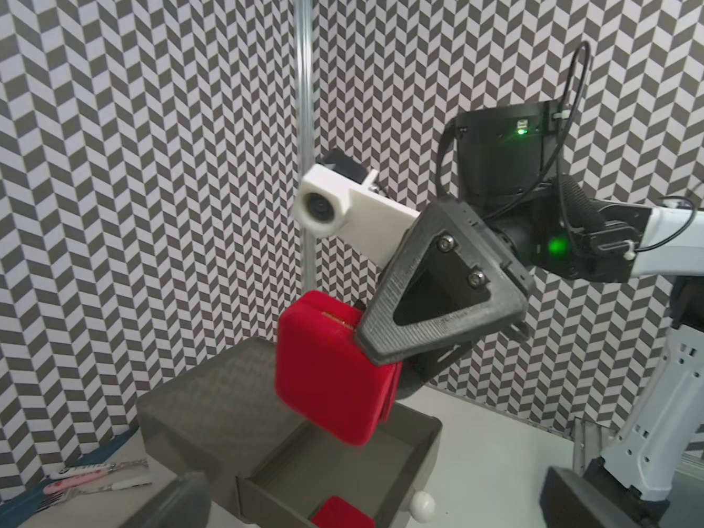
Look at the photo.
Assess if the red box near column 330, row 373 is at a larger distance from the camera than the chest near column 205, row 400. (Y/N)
N
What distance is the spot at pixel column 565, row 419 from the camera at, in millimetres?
741 millimetres
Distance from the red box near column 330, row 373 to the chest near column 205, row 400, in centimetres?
35 centimetres
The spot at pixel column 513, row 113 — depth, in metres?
0.24 metres
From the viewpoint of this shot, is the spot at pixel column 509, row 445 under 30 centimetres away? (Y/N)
N
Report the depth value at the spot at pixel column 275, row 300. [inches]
35 inches
